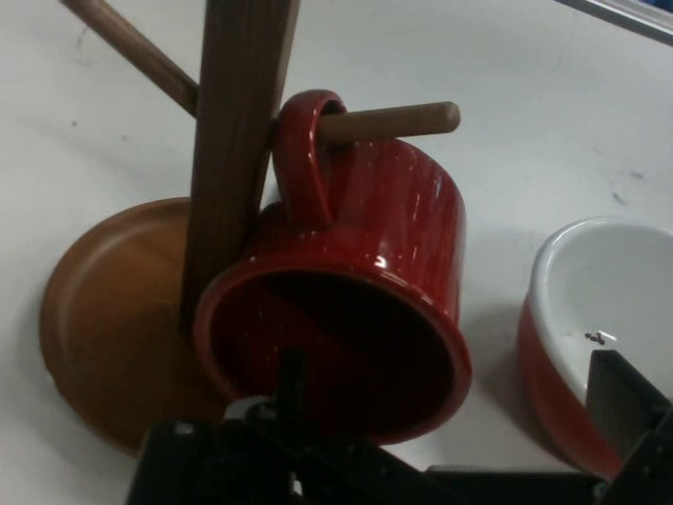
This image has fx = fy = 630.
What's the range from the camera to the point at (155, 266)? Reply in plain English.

The camera is 34.3 cm from the point at (155, 266).

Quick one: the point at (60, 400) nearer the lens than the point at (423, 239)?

Nope

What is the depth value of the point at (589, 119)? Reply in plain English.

Estimated at 56.3 cm.

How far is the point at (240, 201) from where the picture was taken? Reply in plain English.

I'd estimate 23.9 cm.

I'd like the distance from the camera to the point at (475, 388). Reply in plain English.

Depth: 35.4 cm.

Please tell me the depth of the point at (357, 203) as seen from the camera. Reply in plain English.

Its depth is about 23.1 cm.

